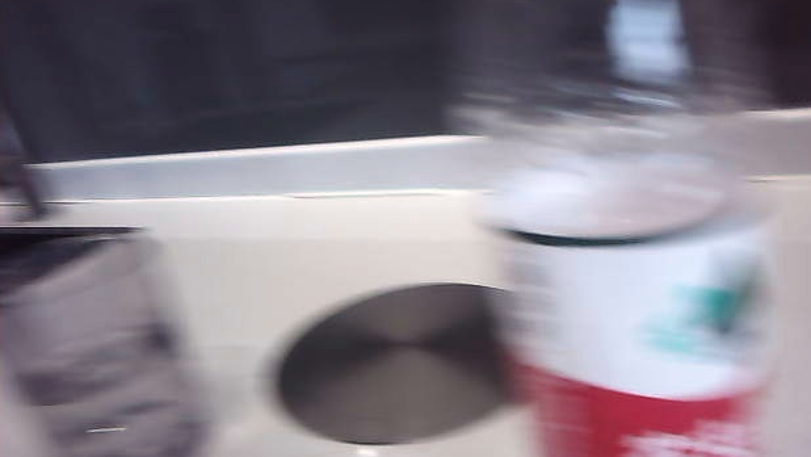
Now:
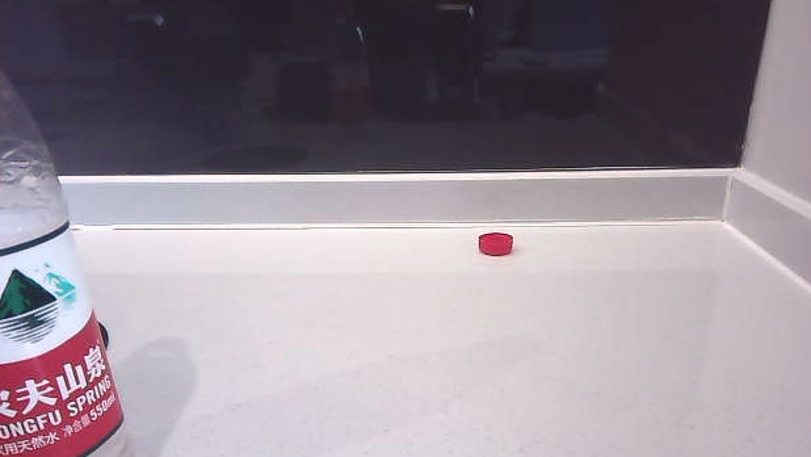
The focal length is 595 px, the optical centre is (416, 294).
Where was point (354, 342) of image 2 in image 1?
out of view
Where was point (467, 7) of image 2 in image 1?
out of view
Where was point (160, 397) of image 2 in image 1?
hidden
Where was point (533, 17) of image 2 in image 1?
out of view
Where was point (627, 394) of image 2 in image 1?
out of view
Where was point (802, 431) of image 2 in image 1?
out of view
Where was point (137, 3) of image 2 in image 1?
out of view
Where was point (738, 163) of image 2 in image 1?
out of view
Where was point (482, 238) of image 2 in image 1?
out of view
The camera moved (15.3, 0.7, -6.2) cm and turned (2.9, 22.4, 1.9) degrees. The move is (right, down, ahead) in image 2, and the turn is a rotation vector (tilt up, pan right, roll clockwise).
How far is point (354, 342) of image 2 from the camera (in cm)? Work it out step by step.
In image 1: out of view, so can't triangulate
Estimated depth ≈ 40.9 cm
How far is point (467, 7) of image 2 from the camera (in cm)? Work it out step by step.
In image 1: out of view, so can't triangulate
Estimated depth ≈ 57.8 cm
